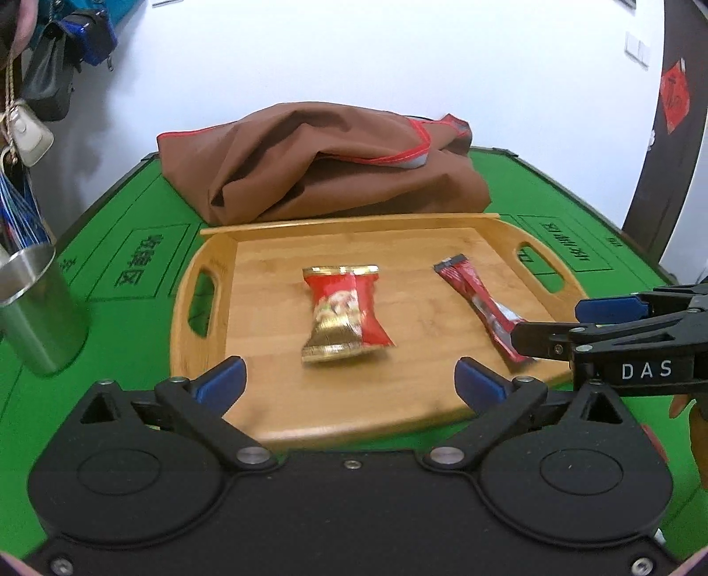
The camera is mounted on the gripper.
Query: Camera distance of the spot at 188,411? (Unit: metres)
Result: 0.075 metres
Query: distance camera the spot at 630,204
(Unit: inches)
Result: 40.8 inches
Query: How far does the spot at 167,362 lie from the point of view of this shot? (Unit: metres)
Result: 0.233 metres
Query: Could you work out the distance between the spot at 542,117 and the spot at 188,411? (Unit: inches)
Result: 42.7 inches
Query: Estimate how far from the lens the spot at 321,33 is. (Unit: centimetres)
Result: 61.1 centimetres
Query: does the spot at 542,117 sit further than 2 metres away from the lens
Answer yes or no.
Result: No
